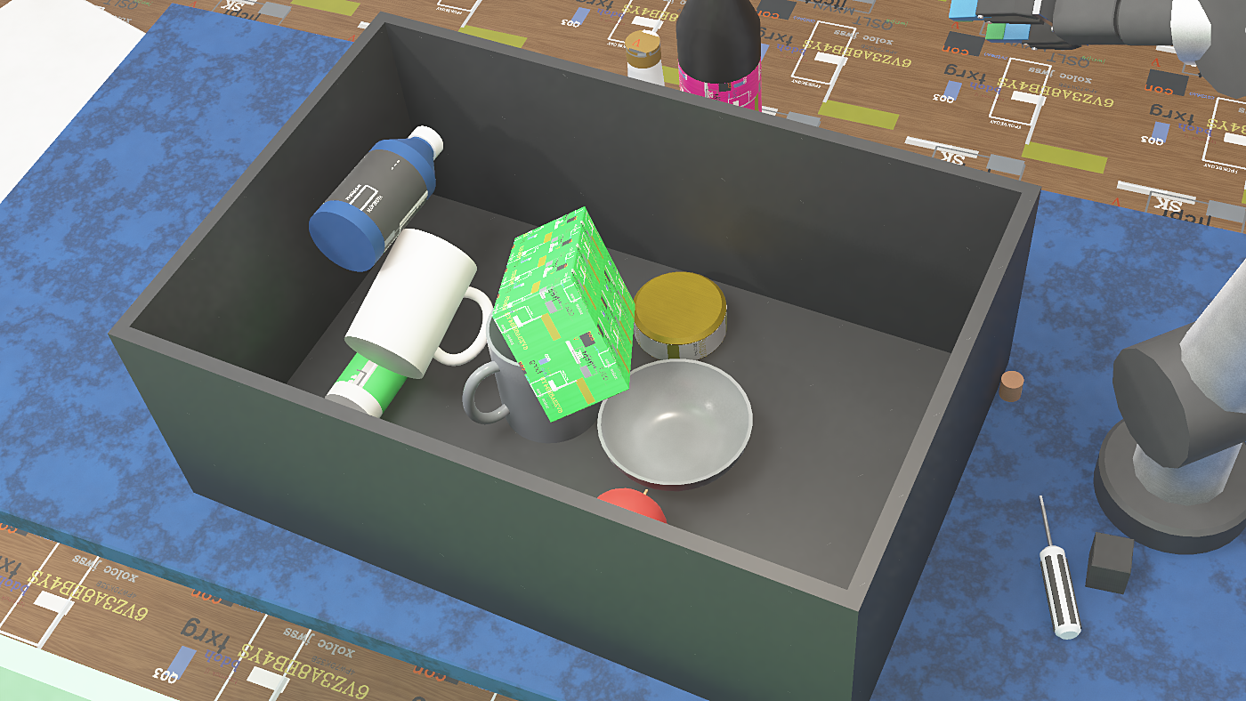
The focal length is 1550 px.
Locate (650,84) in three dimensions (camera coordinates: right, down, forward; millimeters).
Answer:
(23, -223, 1295)

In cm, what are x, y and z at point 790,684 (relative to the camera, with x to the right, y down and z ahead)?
(11.9, 23.7, 109.7)

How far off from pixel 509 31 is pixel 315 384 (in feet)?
5.481

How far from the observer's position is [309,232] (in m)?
1.364

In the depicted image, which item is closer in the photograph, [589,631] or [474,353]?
[589,631]

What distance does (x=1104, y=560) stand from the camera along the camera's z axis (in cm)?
119.2

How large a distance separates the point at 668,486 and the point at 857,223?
271 millimetres

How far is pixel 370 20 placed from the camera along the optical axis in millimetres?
2999

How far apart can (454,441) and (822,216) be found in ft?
1.223

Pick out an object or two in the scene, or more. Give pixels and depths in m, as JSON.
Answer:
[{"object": "cap", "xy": [1011, 386], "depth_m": 1.318}, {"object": "bottle", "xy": [376, 200], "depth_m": 1.284}]

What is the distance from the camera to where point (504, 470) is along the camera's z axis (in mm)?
1063

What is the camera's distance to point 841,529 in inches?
49.76

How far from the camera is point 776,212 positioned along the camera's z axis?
1.329 metres

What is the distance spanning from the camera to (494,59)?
4.410 feet

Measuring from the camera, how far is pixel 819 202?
1296mm

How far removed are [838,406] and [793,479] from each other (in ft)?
0.281

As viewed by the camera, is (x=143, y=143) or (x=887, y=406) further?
(x=143, y=143)

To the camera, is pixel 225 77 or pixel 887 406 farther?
pixel 225 77
